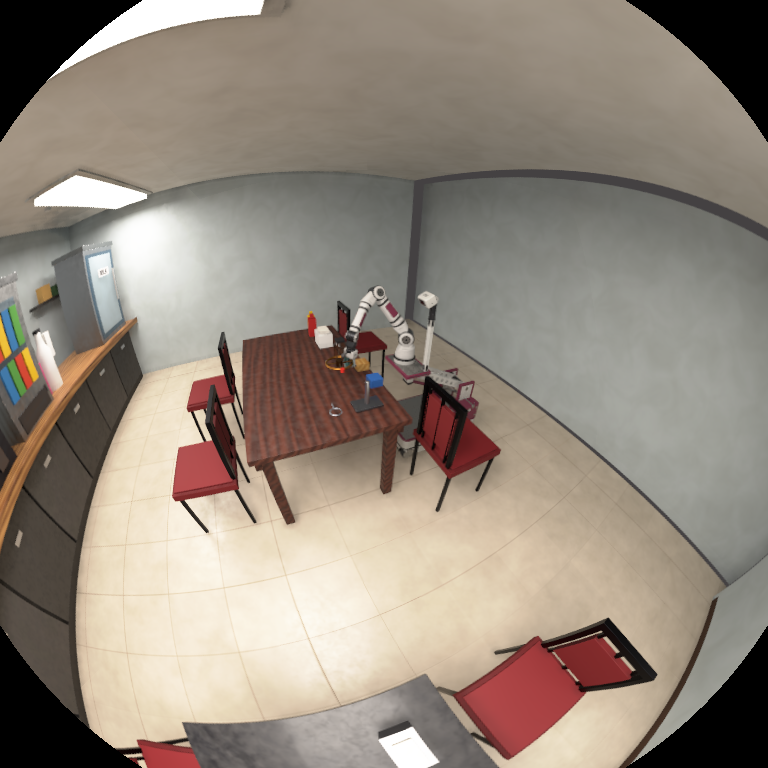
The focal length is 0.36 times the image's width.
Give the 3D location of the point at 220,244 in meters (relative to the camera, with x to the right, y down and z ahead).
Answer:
(-2.284, -1.949, 2.998)

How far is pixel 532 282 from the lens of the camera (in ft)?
9.129

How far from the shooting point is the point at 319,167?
280.3cm

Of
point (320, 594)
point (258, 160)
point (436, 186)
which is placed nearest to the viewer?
point (320, 594)

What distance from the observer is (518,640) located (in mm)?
982

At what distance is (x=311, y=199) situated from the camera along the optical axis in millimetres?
3235

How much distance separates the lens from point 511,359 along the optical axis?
3.387m

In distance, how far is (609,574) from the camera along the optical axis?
120.6 centimetres

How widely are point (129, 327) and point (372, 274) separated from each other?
391.1 cm

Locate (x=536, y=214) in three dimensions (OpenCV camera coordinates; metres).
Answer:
(1.772, -1.970, 2.403)

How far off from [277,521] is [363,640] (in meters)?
1.028

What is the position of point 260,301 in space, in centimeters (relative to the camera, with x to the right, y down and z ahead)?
(-186.5, -124.6, 371.4)

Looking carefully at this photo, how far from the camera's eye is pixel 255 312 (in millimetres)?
3762

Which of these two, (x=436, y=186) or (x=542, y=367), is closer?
(x=542, y=367)

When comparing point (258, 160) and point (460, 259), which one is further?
point (460, 259)

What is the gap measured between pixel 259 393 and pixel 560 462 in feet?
9.038

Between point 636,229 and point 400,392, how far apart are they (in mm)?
3142

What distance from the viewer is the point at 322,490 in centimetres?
199.1

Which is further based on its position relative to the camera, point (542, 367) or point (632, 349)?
point (542, 367)

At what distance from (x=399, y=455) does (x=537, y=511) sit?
1303 millimetres

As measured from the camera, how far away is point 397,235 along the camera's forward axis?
13.460 feet

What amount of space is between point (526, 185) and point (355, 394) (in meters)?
3.144

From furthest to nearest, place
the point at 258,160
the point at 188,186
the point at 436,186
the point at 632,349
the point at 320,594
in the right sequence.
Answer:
1. the point at 436,186
2. the point at 188,186
3. the point at 258,160
4. the point at 632,349
5. the point at 320,594
